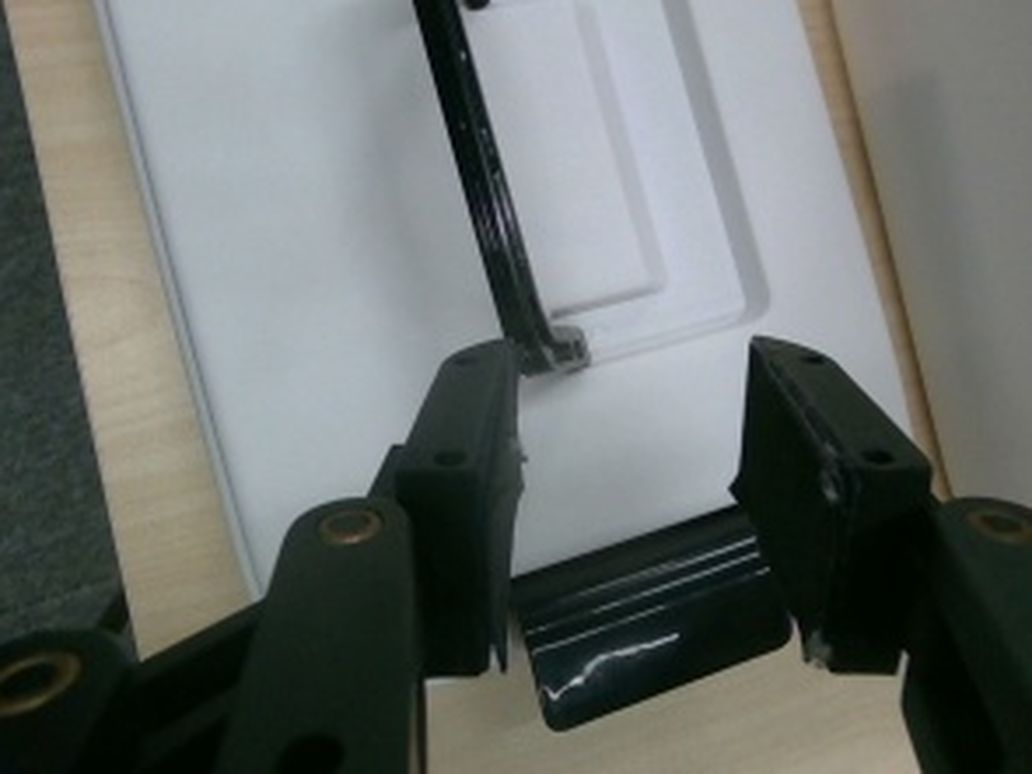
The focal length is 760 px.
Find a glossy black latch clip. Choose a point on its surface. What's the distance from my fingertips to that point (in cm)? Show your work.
Where the fingertips would meet: at (628, 397), depth ≈ 11.2 cm
Glossy black latch clip: at (652, 618), depth ≈ 17.0 cm
Forward = object depth - fingertip depth = 17.0 - 11.2 = 5.8 cm
Right of the fingertips ≈ 1.1 cm
Down from the fingertips ≈ 5.3 cm
Straight-line distance = √(forward² + right² + down²) = √(5.8² + 1.1² + 5.3²) = 7.9 cm
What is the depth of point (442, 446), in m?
0.08
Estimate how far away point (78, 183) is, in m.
0.20
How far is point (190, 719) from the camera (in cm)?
6.2
